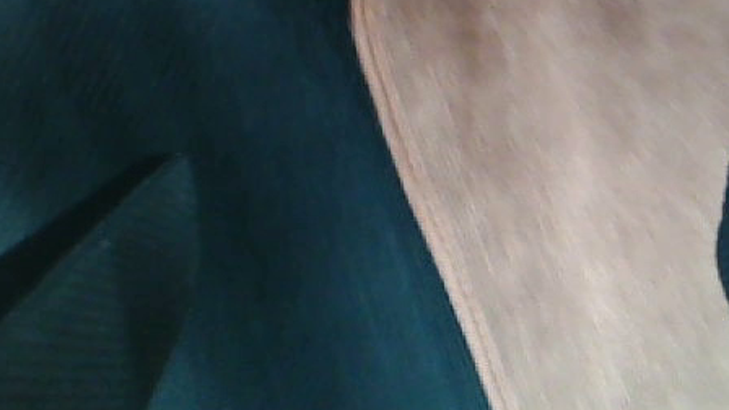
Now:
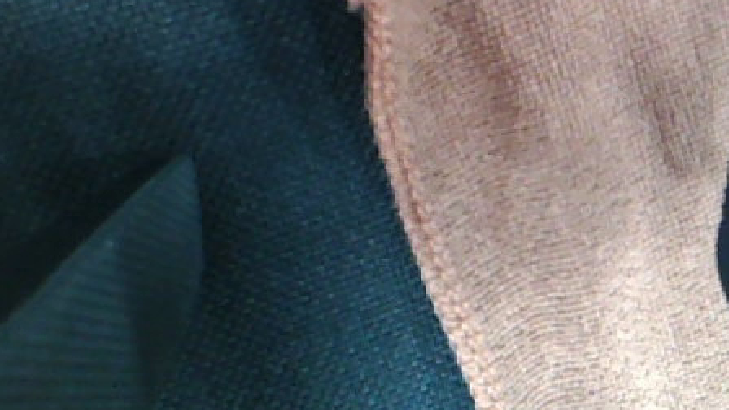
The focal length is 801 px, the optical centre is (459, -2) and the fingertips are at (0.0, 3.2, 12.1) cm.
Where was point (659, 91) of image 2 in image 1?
[599, 23]
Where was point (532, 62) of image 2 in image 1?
out of view
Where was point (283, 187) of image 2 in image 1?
[284, 106]
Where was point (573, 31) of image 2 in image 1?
out of view
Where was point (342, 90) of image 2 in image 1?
[331, 19]
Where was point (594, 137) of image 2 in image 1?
[543, 61]
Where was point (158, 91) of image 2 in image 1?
[179, 21]
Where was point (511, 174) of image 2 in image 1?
[474, 93]
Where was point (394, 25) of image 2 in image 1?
out of view
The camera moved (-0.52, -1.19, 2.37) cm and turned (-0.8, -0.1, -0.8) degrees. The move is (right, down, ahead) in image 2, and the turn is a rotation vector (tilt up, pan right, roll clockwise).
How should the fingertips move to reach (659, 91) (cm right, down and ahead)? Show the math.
Match in image 1: (599, 23)
Lens distortion: small
Without the rotation = (599, 23) rotated by (0.8, 0.1, 0.8) degrees = (600, 14)
Shift in y = 14 - 91 = -77 px
Pixels from centre = 14 - (-2) = 16 px
Depth = (focal length * move down - pixels from centre * move ahead) / shift = (801 * (-1.19) - 16 * 2.37) / (-77) = (-953.19 - 37.92) / (-77) = -991.11 / (-77) = 12.9 cm
Right of the camera = (x - centre x) * depth / focal length = (659 - 459) * 12.9 / 801 = 3.2 cm
Down from the camera = (y - centre y) * depth / focal length = (91 - (-2)) * 12.9 / 801 = 1.5 cm
Offset = (right, down, depth) - fingertips = (3.2, 1.5, 12.9) - (0.0, 3.2, 12.1) = (3.2, -1.7, 0.8) cm
Between the fingers? maybe
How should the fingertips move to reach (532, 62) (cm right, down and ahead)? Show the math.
Match in image 1: out of view, so can't triangulate
Depth: about 12.2 cm
Right of the camera = (x - centre x) * depth / focal length = (532 - 459) * 12.2 / 801 = 1.1 cm
Down from the camera = (y - centre y) * depth / focal length = (62 - (-2)) * 12.2 / 801 = 1.0 cm
Offset = (right, down, depth) - fingertips = (1.1, 1.0, 12.2) - (0.0, 3.2, 12.1) = (1.1, -2.2, 0.1) cm
Between the fingers? no
